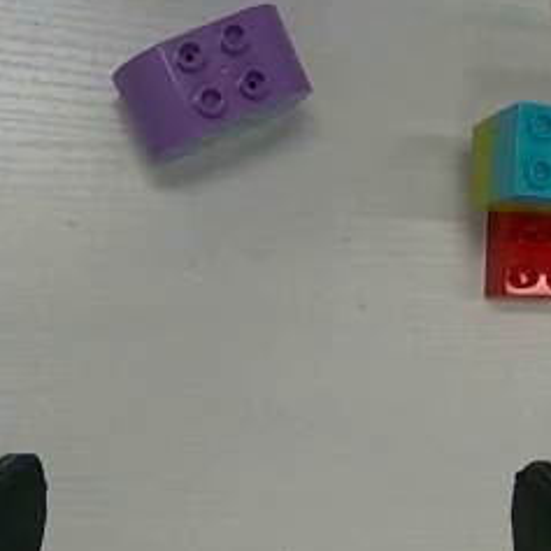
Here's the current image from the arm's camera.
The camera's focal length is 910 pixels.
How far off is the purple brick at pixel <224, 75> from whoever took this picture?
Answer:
The distance from the camera to the purple brick at pixel <224, 75> is 29.8 cm.
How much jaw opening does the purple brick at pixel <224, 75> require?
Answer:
The real width of the purple brick at pixel <224, 75> is roughly 3.4 cm.
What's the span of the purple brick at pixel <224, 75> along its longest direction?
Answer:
At its longest, the purple brick at pixel <224, 75> measures roughly 5.9 cm.
